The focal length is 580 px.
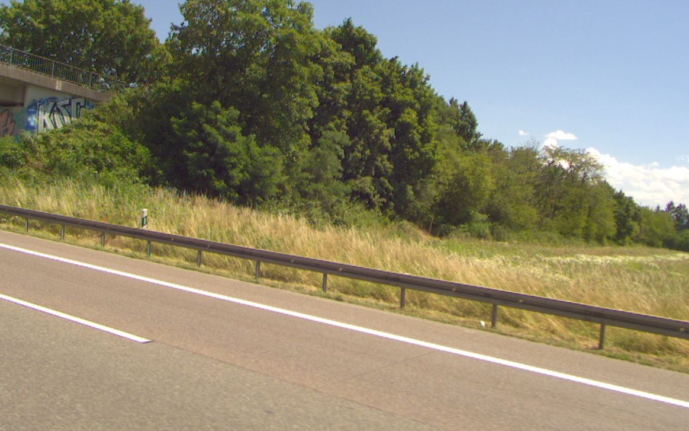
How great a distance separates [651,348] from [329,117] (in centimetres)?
3122

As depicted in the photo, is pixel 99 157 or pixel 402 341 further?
pixel 99 157

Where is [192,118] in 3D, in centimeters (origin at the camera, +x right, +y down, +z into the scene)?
(-848, -517, 3186)

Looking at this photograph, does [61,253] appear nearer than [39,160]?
Yes

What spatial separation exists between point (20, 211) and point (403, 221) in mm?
29575

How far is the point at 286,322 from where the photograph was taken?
8966mm

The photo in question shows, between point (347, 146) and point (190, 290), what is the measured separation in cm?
3123

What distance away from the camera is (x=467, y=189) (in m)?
51.8

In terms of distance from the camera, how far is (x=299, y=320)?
9.47 m

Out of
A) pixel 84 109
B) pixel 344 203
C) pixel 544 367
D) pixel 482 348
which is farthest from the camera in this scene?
pixel 344 203

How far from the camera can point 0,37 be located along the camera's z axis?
3961 centimetres

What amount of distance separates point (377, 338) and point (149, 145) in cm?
2614

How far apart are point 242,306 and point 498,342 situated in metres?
4.44

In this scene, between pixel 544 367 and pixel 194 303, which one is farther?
pixel 194 303

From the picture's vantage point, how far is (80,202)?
902 inches

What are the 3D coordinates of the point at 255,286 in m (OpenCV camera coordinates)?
(-2.05, 1.56, 13.20)

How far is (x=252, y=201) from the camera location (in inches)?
1242

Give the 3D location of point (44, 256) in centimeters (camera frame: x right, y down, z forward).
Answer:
(-715, 94, 1341)

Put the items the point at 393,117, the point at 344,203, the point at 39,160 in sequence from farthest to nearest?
the point at 393,117, the point at 344,203, the point at 39,160

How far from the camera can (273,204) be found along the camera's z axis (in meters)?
31.8

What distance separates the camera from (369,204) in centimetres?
4434

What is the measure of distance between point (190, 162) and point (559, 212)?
208ft

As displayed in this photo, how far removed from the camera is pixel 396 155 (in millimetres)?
45247
